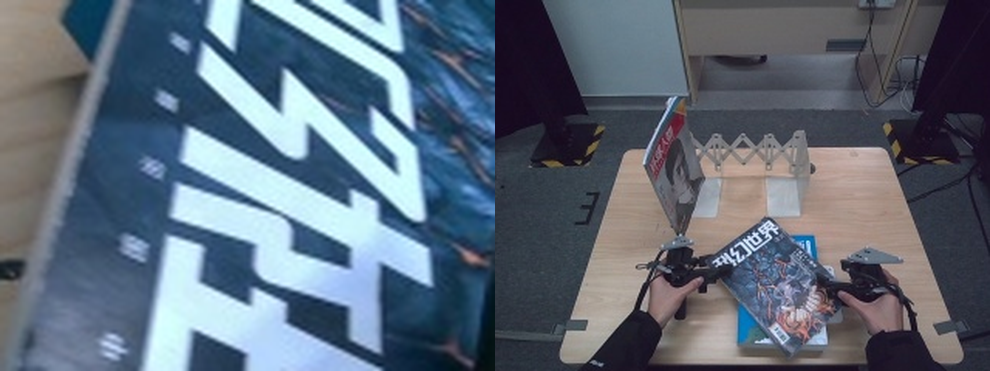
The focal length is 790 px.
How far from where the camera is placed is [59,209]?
0.239 ft

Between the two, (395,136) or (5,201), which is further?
(5,201)

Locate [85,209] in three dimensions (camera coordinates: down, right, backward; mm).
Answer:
(2, -16, -74)

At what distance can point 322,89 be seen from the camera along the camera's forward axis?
11.4cm

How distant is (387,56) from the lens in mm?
151

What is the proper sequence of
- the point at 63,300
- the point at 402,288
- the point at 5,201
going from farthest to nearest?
the point at 5,201 > the point at 402,288 > the point at 63,300

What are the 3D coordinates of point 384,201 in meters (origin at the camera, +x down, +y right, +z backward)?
(0.002, 0.017, -0.103)

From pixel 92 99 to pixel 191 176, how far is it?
0.53 inches

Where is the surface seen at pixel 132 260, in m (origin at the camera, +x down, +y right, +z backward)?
(0.007, -0.011, -0.073)

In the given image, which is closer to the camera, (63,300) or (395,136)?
(63,300)

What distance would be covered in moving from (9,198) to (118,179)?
7.6 cm

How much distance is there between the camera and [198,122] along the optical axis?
91mm

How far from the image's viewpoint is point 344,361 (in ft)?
0.288

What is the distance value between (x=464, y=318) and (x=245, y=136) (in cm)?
3.4

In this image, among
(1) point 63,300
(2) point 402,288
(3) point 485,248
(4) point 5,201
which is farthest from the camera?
(4) point 5,201

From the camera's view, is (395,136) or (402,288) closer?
(402,288)

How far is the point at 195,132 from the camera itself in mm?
89

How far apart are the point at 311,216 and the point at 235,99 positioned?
17mm

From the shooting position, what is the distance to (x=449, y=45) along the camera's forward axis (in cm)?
17.0

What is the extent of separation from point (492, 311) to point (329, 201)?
2.2 cm

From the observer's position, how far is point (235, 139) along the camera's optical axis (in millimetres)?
93

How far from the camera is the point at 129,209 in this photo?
0.253 feet
